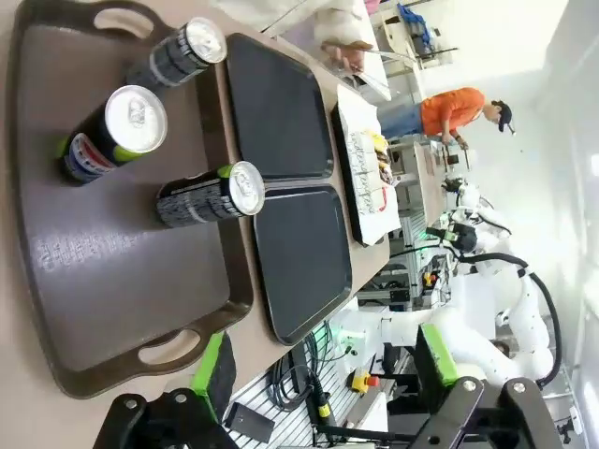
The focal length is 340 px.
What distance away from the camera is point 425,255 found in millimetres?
3048

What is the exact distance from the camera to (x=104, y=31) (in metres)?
0.297

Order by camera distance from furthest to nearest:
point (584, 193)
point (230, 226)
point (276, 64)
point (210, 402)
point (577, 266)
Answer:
point (577, 266) > point (584, 193) > point (276, 64) > point (230, 226) > point (210, 402)

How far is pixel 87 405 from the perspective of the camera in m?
0.245

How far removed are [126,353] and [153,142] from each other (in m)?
0.213

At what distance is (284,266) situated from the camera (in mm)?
567

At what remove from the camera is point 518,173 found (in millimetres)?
3652

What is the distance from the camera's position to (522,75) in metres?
3.132

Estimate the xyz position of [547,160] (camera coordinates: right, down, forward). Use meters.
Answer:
(3.091, -0.859, 3.378)

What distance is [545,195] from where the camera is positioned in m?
3.521

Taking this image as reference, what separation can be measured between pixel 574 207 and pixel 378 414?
392.3 centimetres

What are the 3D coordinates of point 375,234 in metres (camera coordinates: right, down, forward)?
(0.210, 0.014, 0.916)

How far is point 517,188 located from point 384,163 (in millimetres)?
3741

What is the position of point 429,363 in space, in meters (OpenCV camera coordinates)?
(0.045, 0.046, 0.105)

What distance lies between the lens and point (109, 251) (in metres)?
0.300

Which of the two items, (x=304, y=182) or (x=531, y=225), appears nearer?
(x=304, y=182)

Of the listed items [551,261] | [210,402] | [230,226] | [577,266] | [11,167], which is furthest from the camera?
[551,261]

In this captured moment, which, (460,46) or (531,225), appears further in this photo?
(531,225)

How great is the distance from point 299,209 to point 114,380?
0.443m

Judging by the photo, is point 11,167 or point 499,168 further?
point 499,168

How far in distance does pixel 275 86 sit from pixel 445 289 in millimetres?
3077

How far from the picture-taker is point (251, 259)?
1.610 feet

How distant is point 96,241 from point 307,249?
411mm
